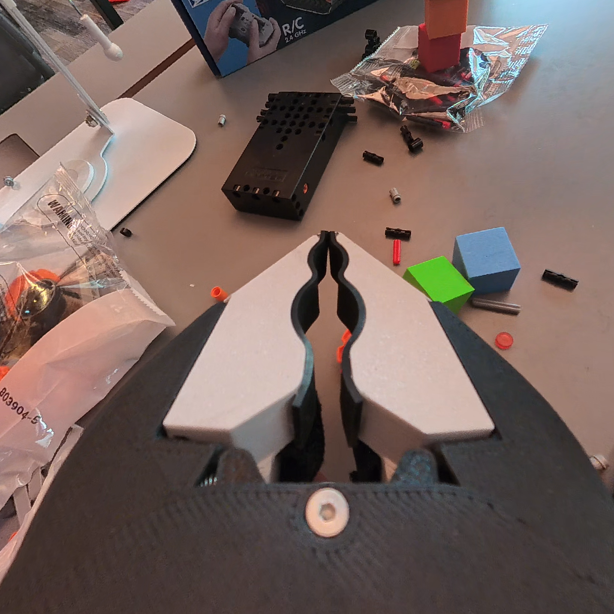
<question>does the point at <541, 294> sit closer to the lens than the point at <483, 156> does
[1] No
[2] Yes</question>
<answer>[2]</answer>
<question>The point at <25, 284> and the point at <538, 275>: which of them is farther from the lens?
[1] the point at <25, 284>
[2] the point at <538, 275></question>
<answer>[1]</answer>
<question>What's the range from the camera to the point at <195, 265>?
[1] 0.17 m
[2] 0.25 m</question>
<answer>[2]</answer>
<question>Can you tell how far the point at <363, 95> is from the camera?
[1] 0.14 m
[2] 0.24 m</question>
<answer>[2]</answer>
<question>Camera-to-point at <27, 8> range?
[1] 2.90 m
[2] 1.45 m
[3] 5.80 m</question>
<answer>[1]</answer>
